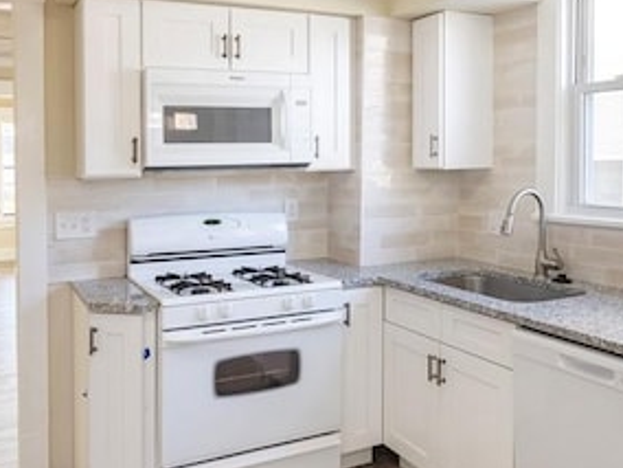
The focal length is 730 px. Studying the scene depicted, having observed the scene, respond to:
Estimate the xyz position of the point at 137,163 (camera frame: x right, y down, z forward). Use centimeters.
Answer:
(-75, -30, 315)

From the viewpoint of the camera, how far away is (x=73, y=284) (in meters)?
3.28

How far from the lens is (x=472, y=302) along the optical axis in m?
2.69

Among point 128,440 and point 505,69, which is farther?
point 505,69

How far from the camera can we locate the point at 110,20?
3.07 meters

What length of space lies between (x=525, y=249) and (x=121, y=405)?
6.32 ft

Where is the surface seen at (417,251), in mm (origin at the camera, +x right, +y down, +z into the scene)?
(556, 92, 3758)

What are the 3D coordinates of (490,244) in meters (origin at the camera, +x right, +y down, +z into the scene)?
(0.90, 0.06, 3.62)

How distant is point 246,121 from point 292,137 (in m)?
0.23

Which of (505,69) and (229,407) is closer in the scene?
(229,407)

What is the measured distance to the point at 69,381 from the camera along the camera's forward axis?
333 centimetres

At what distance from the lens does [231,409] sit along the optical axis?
2.91 meters

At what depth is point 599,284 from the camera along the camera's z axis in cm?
303

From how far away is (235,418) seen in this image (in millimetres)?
2923

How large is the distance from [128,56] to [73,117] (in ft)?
1.31

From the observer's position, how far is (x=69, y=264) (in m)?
3.31

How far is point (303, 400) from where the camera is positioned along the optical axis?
307 centimetres

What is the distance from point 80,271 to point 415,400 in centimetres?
161

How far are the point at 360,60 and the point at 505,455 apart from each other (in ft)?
6.52

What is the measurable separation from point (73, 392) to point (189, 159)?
1180 mm

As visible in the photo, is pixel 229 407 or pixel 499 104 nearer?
pixel 229 407
